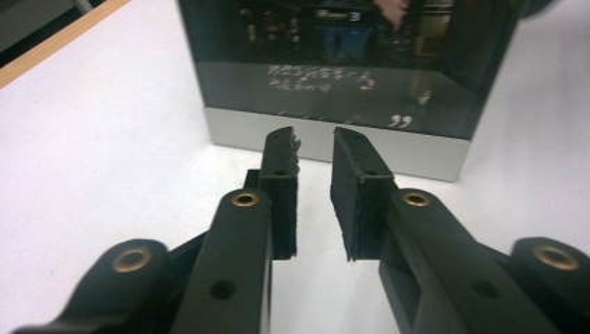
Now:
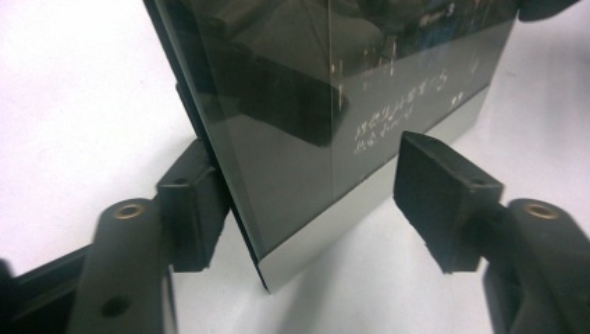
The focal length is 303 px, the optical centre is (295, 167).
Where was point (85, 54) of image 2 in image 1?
[121, 73]
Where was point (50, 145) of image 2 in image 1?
[102, 132]
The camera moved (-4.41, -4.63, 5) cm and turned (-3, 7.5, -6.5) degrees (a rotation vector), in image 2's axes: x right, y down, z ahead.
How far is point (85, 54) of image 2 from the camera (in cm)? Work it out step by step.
Match in image 1: (121, 73)
Lens distortion: small
Corrected for the turn = (121, 73) rotated by (3, -7.5, 6.5) degrees = (74, 22)
Shift in y = 22 − 54 = -32 px
Pixels from centre = 22 − 167 = -145 px
Depth = (focal length × move down − pixels from centre × move ahead) / shift = (303 × (-4.63) − (-145) × 5) / (-32) = (-1402.89 − (-725)) / (-32) = -677.89 / (-32) = 21.2 cm
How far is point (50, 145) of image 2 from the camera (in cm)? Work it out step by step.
Match in image 1: (102, 132)
Lens distortion: small
Corrected for the turn = (102, 132) rotated by (3, -7.5, 6.5) degrees = (45, 85)
Shift in y = 85 − 145 = -60 px
Pixels from centre = 85 − 167 = -82 px
Depth = (focal length × move down − pixels from centre × move ahead) / shift = (303 × (-4.63) − (-82) × 5) / (-60) = (-1402.89 − (-410)) / (-60) = -992.89 / (-60) = 16.5 cm
